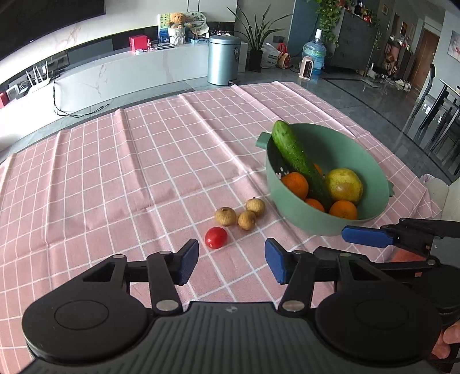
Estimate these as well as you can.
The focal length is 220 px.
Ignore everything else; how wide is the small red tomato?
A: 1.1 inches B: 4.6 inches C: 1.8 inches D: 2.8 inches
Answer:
A
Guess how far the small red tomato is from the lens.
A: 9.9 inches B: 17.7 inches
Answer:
A
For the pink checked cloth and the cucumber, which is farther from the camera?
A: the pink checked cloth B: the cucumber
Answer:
A
